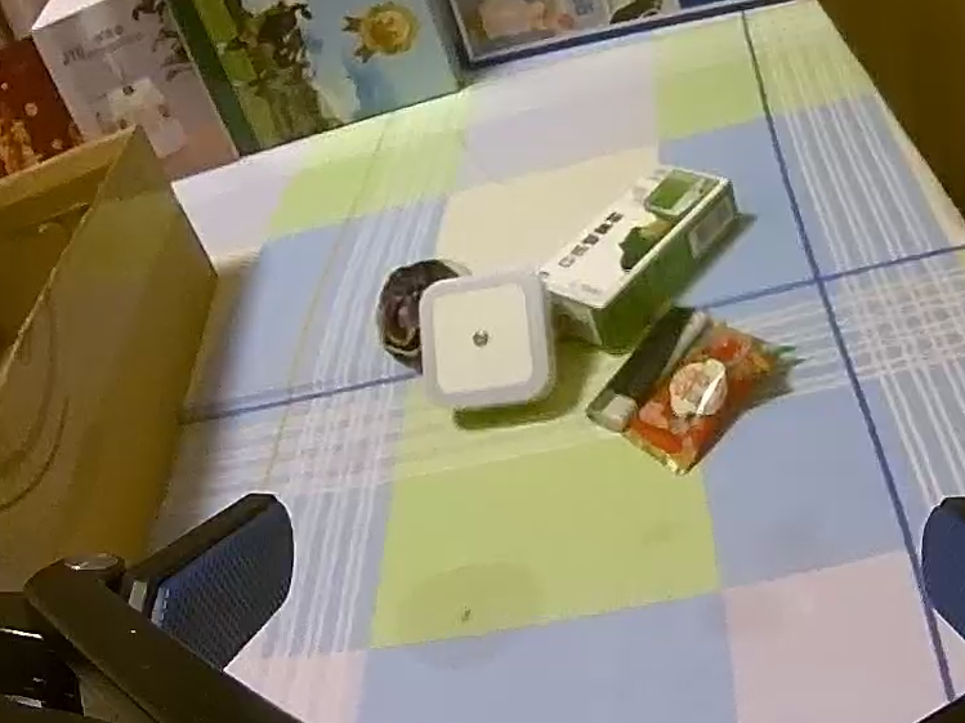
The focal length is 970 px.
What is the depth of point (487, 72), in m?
0.794
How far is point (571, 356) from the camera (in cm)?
49.4
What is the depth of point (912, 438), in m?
0.394
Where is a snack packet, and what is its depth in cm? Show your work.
Pixel: (728, 367)
Endpoints: (649, 454), (753, 337)
Size in the image = sqrt((753 - 649)**2 + (454 - 337)**2) = 157 px
Real size ~ 7.1 cm
Depth = focal length * real size / size in the image = 970 * 7.1 / 157 = 43.9 cm
